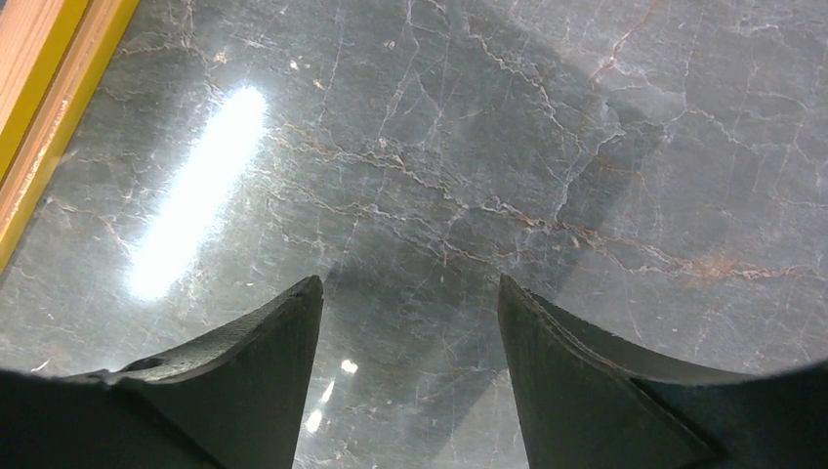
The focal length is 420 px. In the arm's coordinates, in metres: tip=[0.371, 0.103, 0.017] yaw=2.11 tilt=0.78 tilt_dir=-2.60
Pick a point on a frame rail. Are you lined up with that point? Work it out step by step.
Frame rail: at (39, 108)
Where the gripper would land, going straight down: (408, 279)
Offset right in the picture ≈ -0.123 m
Offset up in the picture ≈ 0.061 m
Picture right, in the arm's axes = (cos(yaw), sin(yaw)) = (cos(2.11), sin(2.11)) = (-0.513, 0.858)
Picture up, in the arm's axes = (-sin(yaw), cos(yaw)) = (-0.858, -0.513)
Move = offset right * picture right + offset up * picture up = -0.123 * (-0.513, 0.858) + 0.061 * (-0.858, -0.513) = (0.011, -0.137) m
New position = tip + move = (0.371, 0.103) + (0.011, -0.137) = (0.382, -0.034) m
Length of the move = sqrt(0.011^2 + (-0.137)^2) = 0.137 m
Lined up (within 0.02 m)? 0.137 >= 0.02, so no
